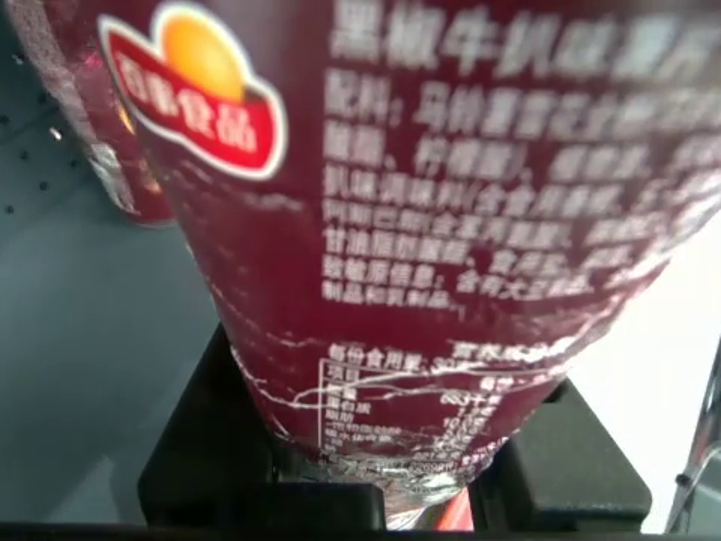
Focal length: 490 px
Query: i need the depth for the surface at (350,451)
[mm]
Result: 75 mm, roughly.
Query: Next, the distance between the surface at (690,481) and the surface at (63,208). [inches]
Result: Just about 20.9 in.
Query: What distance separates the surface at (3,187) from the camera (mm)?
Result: 273 mm.
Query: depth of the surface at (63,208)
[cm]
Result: About 31.2 cm from the camera.
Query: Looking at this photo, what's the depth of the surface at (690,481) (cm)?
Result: It's roughly 42.4 cm from the lens.
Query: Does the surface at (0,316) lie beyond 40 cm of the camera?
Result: no
